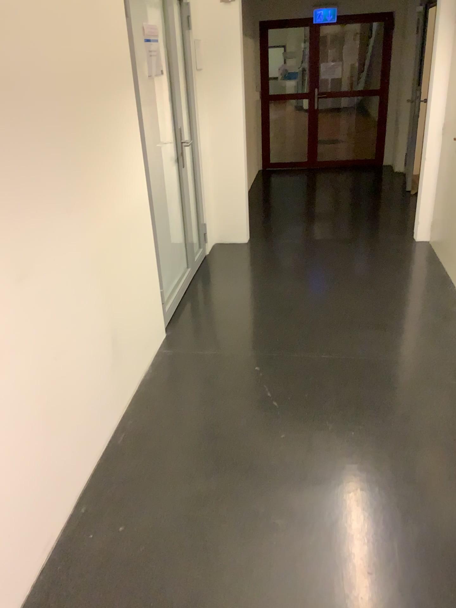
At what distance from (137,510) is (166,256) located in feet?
6.10

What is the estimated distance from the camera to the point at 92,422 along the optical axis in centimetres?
218

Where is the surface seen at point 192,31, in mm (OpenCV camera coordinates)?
(-274, -2109, 4004)

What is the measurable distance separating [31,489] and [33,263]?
0.75m

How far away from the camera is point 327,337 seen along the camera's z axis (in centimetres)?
308

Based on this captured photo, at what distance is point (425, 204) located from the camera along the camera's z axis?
14.0 feet

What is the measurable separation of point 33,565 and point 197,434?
851mm

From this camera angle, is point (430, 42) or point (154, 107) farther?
point (430, 42)

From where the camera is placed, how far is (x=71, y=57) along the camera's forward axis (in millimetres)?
1896

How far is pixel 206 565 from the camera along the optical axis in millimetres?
1717

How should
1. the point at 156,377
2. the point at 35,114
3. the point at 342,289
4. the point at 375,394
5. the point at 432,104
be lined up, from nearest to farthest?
the point at 35,114 < the point at 375,394 < the point at 156,377 < the point at 342,289 < the point at 432,104

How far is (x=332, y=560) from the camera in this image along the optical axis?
1712 mm

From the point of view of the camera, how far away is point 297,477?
6.74 feet

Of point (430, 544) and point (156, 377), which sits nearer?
point (430, 544)

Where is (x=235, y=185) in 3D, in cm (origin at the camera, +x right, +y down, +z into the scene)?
(7, -101, 458)

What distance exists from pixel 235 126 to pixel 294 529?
3429 mm

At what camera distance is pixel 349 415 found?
7.86ft

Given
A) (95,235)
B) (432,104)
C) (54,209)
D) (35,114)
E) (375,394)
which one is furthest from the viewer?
(432,104)

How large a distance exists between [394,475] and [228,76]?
338cm

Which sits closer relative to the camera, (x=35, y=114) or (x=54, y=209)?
(x=35, y=114)

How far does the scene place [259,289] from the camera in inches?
148

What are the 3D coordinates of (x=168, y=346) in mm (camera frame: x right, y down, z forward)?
(-353, 299, 3057)

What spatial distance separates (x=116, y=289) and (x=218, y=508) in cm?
110
